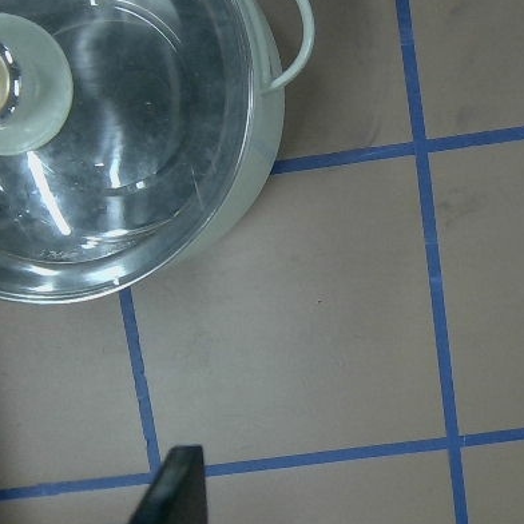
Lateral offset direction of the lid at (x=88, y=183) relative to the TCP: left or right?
left

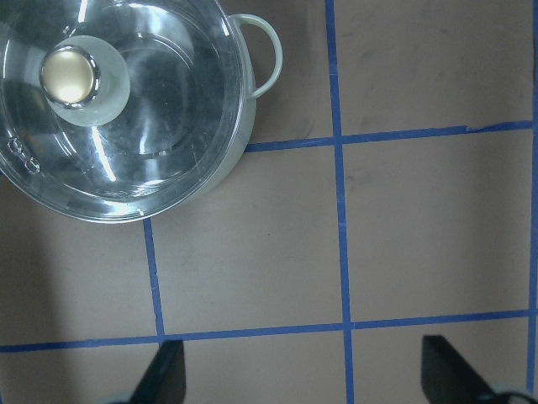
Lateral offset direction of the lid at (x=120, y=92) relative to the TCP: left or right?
left

